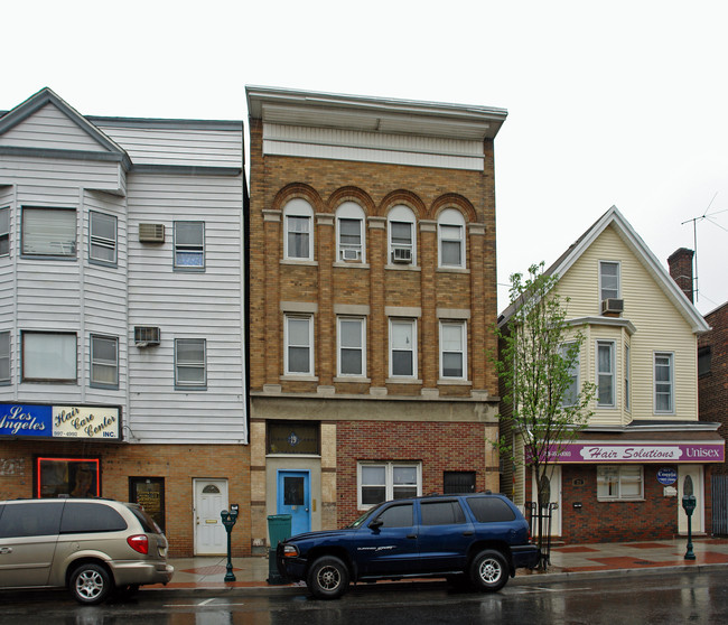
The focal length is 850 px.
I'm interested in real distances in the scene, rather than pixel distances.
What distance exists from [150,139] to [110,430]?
765 centimetres

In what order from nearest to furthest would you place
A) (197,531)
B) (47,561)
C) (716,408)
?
(47,561) → (197,531) → (716,408)

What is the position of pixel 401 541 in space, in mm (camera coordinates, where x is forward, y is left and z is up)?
(14258, -626, -3820)

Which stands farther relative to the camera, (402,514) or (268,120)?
(268,120)

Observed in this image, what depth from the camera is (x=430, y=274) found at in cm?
2344

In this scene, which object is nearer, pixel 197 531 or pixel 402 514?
pixel 402 514

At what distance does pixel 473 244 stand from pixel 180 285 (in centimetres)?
805

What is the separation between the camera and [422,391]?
2294cm

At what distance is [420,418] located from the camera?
74.7ft

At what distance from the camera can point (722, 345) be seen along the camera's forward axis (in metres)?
26.3

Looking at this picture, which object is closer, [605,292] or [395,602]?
[395,602]

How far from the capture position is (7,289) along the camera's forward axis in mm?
20672

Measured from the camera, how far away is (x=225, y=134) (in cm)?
2277

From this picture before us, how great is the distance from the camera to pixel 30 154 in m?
21.1

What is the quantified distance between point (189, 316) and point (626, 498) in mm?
12798

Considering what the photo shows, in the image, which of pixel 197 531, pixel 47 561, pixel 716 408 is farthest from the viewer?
pixel 716 408

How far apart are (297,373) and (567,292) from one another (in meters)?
8.11

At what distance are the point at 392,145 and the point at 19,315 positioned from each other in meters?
10.7

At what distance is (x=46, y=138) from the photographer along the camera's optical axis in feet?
69.9

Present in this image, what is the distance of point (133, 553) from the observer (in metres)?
13.7

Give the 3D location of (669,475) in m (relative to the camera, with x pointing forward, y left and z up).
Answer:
(22.50, -8.03, -4.29)

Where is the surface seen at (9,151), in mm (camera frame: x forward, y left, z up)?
(21000, 8708, 3948)

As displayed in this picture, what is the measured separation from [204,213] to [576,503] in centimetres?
1258
